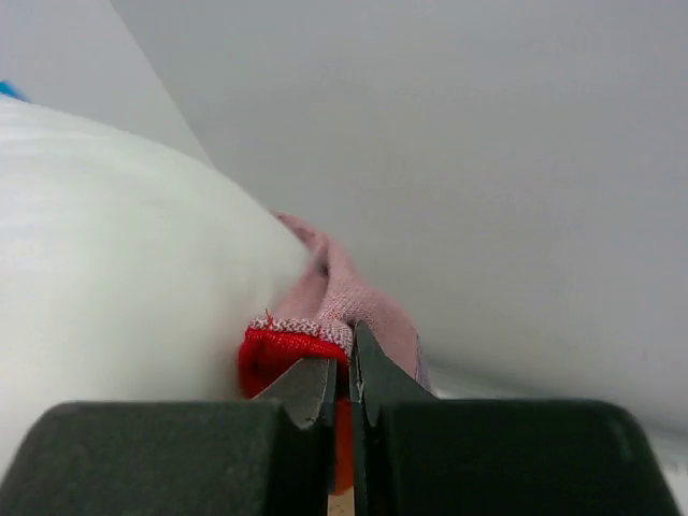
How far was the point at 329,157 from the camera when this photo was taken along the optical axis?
25.95 inches

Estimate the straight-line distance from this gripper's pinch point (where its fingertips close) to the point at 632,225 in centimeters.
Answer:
43.4

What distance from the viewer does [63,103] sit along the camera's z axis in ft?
2.273

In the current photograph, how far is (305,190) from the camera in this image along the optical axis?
2.430 feet

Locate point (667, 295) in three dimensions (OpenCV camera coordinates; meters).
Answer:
(0.361, 0.039, 0.475)

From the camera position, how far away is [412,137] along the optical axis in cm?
54.6

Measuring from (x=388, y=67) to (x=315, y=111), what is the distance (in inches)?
5.85

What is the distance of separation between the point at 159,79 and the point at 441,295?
0.655 meters

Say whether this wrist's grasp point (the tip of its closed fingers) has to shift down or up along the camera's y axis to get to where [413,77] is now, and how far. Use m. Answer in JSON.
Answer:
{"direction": "up", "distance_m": 0.240}

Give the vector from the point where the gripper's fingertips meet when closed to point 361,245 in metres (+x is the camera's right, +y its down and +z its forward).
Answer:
(0.024, -0.050, 0.592)

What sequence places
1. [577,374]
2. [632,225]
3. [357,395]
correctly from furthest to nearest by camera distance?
[577,374] → [632,225] → [357,395]

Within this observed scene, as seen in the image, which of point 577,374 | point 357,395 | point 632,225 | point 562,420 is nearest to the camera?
point 562,420

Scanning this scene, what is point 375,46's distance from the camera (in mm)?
504

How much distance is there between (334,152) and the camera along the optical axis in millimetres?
645

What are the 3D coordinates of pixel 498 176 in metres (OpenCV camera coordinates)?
(0.180, -0.101, 0.509)

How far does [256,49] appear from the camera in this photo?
61.9cm

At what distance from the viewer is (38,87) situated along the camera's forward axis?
667 mm

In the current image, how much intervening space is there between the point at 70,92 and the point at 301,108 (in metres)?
0.404

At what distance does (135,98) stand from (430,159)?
1.880ft

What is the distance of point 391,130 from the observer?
56.0 cm

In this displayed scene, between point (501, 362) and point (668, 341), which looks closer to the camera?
point (668, 341)

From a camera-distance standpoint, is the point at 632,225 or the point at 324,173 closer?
the point at 632,225

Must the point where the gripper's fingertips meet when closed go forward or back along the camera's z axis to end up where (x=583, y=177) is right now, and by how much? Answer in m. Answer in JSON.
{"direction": "forward", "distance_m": 0.302}

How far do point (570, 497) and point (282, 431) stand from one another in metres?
0.023

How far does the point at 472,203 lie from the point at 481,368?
1.137 feet

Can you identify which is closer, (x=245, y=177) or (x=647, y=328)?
(x=647, y=328)

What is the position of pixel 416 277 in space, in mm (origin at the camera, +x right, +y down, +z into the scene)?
(112, 28, 708)
